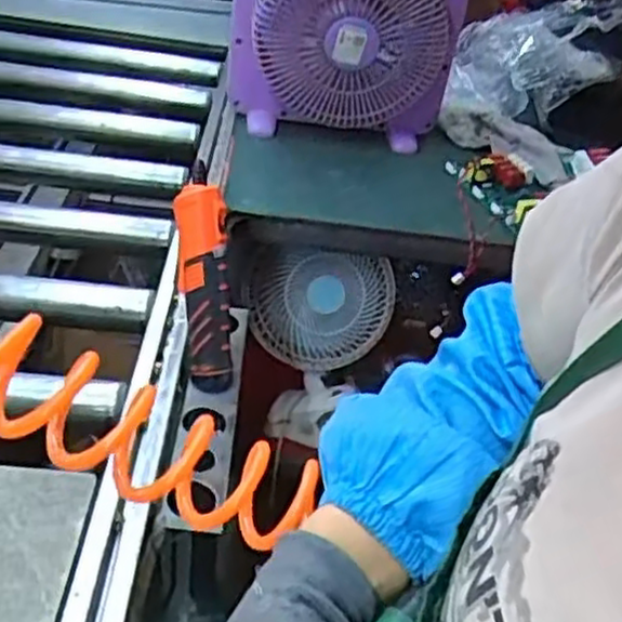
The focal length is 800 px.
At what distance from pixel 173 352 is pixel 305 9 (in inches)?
19.86

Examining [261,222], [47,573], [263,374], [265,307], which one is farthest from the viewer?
[263,374]

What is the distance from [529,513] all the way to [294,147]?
2.916 feet

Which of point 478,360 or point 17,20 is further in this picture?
point 17,20

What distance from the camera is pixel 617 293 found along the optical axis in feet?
0.901

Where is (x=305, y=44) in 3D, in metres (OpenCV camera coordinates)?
(-0.007, -0.351, 1.032)

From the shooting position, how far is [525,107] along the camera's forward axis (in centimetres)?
119.9

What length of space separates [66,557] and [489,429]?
33.4cm

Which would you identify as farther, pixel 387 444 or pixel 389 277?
pixel 389 277

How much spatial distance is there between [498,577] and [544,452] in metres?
0.043

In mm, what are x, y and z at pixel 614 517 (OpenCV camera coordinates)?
(88, 60, 234)

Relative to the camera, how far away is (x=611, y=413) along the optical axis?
0.824ft

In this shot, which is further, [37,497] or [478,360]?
[37,497]

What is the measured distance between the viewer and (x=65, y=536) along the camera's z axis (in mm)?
594

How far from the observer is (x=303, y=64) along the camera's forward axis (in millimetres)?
1050

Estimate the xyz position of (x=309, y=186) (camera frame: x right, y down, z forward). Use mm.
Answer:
(-1, -160, 1017)

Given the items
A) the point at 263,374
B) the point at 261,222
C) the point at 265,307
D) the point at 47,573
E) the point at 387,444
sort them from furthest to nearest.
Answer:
the point at 263,374 → the point at 265,307 → the point at 261,222 → the point at 47,573 → the point at 387,444

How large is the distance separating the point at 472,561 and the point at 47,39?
128.2 cm

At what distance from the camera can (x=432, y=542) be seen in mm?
384

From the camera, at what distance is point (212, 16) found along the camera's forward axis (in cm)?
155.7

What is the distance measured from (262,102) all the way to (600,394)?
0.947 metres

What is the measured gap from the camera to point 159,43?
145.3cm

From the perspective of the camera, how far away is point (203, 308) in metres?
0.756
